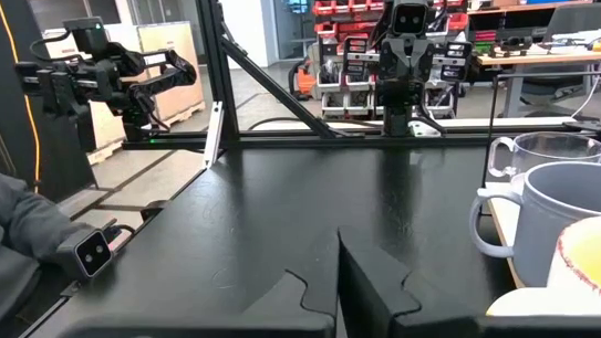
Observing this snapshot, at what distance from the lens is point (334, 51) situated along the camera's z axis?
7.351 feet

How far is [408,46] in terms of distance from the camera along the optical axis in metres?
0.54

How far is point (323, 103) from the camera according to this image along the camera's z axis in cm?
227.2

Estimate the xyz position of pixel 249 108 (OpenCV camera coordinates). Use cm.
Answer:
(-49.4, -58.3, 348.8)

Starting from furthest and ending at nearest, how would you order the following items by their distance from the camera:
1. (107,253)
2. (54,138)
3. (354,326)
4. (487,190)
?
(54,138) > (107,253) > (487,190) > (354,326)

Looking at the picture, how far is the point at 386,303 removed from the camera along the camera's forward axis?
0.06 metres

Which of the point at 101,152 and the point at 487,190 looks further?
the point at 101,152

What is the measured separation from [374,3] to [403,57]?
5.401 ft

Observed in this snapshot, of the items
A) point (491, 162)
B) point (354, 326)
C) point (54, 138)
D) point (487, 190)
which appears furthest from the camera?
point (54, 138)

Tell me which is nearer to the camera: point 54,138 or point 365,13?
point 365,13

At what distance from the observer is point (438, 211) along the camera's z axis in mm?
485

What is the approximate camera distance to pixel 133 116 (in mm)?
812

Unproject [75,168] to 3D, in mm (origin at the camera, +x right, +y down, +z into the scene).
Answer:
(-1642, -3, 2594)

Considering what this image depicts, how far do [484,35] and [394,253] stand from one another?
231.2 centimetres

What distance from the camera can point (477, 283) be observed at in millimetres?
357

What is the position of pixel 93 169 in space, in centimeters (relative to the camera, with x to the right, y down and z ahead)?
(-179.4, 0.6, 308.1)

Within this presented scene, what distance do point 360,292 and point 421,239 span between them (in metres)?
0.39

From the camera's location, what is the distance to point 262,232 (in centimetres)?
47.4

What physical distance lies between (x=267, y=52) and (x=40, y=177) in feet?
11.68

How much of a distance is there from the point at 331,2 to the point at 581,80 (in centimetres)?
195.7

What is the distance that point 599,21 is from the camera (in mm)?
2573

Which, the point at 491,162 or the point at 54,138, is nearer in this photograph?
the point at 491,162

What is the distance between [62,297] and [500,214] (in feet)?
1.61
